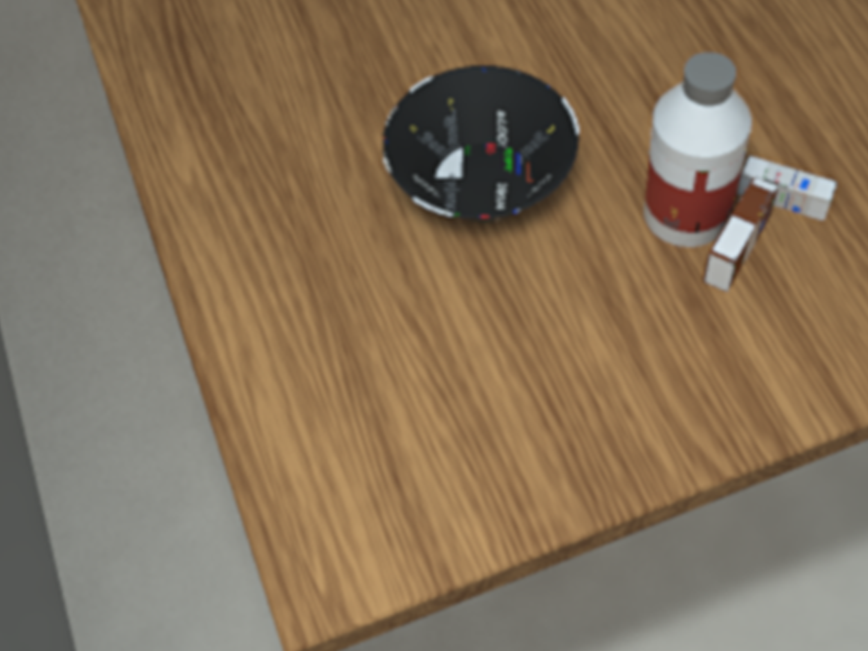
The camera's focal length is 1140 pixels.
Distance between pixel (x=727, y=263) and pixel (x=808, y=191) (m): 0.087 m
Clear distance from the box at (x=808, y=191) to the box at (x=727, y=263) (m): 0.008 m
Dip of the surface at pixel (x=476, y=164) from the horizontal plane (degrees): 0 deg
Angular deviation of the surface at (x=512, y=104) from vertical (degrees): 35 deg
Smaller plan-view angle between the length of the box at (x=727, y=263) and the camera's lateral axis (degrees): 58 deg
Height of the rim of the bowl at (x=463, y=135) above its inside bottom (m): 0.043 m
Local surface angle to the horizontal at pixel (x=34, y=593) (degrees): 90 deg
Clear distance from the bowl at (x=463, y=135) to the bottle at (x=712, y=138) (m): 0.046 m
